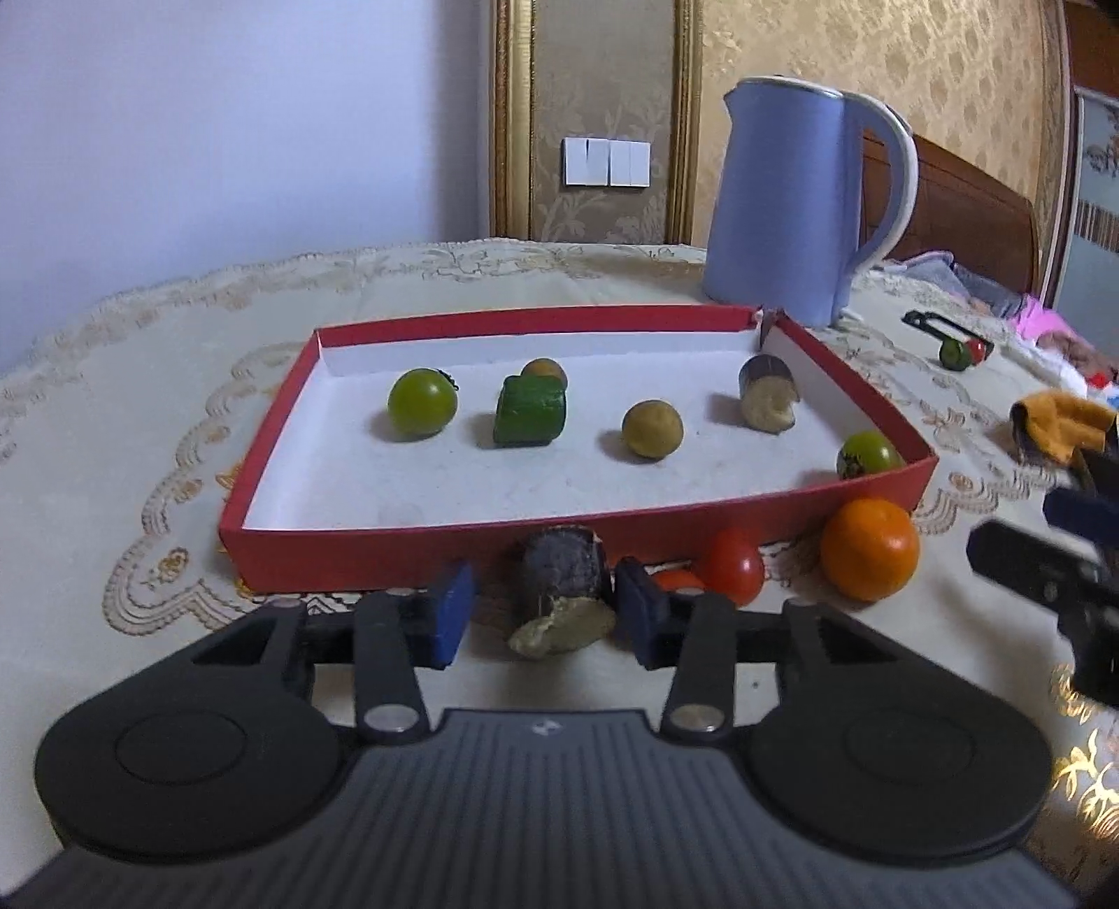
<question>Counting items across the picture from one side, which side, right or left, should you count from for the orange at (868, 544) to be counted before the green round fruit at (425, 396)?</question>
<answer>right</answer>
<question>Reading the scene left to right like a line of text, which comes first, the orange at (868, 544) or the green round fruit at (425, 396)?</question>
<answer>the green round fruit</answer>
